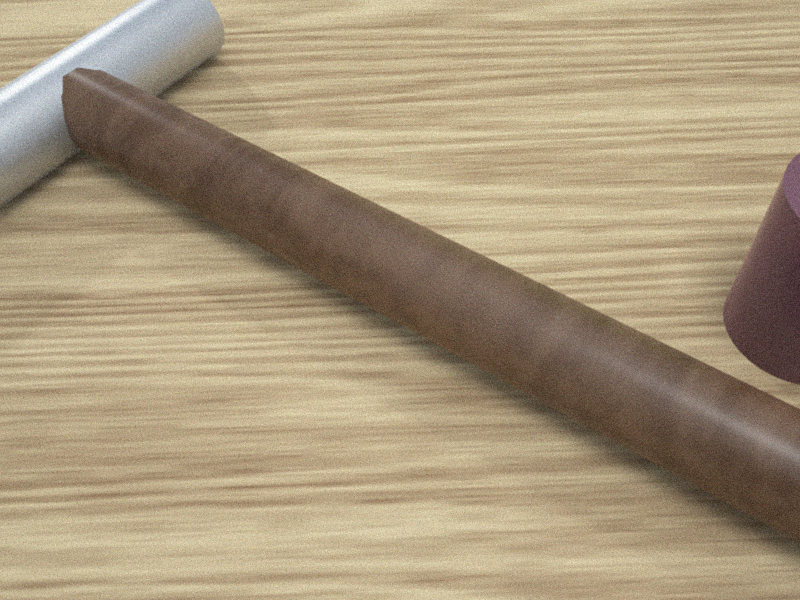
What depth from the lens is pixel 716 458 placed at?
165 mm

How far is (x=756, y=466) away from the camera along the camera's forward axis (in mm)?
161

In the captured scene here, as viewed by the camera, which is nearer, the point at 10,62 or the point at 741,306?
the point at 741,306

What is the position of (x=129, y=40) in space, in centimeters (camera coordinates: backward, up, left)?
(-25.4, 8.1, 8.5)

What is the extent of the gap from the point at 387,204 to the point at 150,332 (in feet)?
0.253

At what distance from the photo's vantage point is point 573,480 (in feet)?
0.603

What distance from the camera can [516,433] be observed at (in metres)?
0.192

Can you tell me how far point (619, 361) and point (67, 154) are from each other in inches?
6.87

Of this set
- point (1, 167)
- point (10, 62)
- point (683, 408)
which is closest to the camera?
point (683, 408)

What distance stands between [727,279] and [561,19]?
5.09 inches

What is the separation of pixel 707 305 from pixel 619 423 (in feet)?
0.191

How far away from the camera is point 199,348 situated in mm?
209

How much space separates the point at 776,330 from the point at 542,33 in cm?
15.1

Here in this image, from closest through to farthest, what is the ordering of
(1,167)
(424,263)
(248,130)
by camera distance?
(424,263) → (1,167) → (248,130)

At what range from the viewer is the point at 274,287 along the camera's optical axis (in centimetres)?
22.2

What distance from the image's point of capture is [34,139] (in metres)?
0.234

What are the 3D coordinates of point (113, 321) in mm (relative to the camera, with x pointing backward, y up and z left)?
(-215, -6, 76)

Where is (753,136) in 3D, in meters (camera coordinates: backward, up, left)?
(-0.256, 0.052, -0.111)

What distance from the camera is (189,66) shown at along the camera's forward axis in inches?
10.74

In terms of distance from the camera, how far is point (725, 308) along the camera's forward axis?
0.211 metres

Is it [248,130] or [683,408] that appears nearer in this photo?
[683,408]

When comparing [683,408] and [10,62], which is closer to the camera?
[683,408]

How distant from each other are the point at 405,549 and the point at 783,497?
0.077 meters
